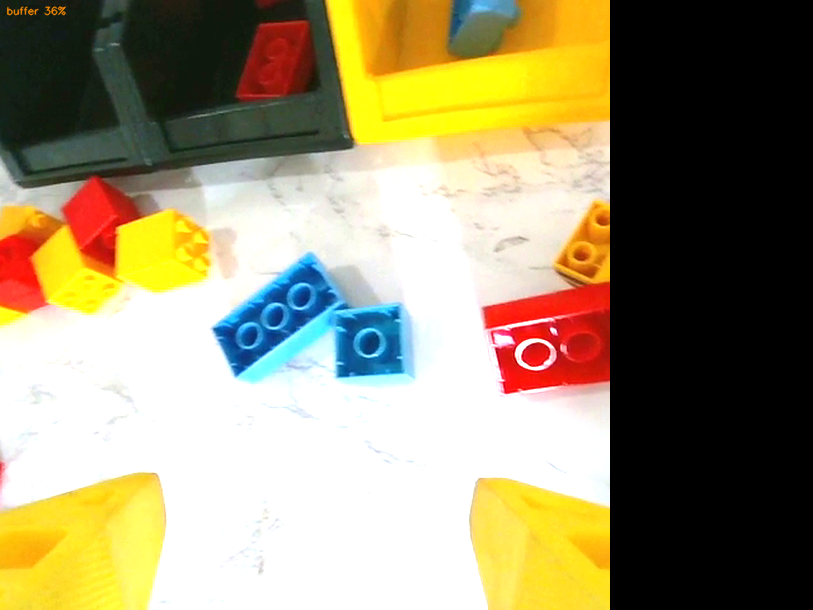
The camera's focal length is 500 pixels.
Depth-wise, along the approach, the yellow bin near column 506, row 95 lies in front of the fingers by 15.6 cm.
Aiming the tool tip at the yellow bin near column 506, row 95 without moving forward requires 7.7 cm right and 6.6 cm up.
